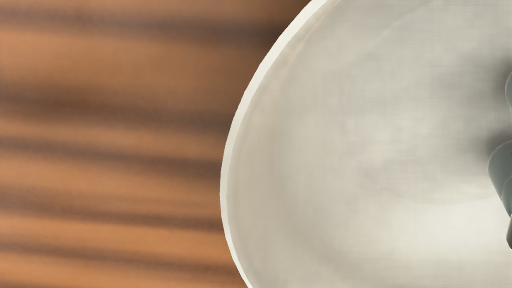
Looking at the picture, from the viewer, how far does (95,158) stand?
0.514ft

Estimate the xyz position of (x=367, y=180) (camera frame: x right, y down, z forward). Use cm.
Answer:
(3.4, 1.1, 14.8)

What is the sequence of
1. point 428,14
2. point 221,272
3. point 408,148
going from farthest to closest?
point 221,272 > point 408,148 > point 428,14

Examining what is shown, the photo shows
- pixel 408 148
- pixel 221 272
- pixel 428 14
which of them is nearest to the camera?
pixel 428 14

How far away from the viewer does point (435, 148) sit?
0.462 ft

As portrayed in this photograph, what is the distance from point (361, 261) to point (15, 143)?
11.4cm

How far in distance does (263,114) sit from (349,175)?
1.98 inches

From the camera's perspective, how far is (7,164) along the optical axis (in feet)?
0.523

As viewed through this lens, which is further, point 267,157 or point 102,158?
point 102,158

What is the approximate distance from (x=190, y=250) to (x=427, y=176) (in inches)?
3.37

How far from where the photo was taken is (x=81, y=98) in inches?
5.71

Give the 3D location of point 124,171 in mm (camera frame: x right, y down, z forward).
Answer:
(-43, 9, 159)

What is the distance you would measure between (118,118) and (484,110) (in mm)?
105

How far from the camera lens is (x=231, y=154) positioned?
0.309ft

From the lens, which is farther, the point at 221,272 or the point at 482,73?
the point at 221,272

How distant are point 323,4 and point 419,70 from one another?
0.060m

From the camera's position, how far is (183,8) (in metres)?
0.129

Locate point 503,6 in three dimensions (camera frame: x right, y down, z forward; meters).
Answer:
(0.060, -0.033, 0.118)

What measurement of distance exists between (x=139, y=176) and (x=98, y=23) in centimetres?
5.1

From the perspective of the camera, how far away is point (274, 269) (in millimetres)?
122

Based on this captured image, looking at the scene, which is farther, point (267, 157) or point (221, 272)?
point (221, 272)

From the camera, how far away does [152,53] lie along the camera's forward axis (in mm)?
136

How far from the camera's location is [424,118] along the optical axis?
13.6 centimetres
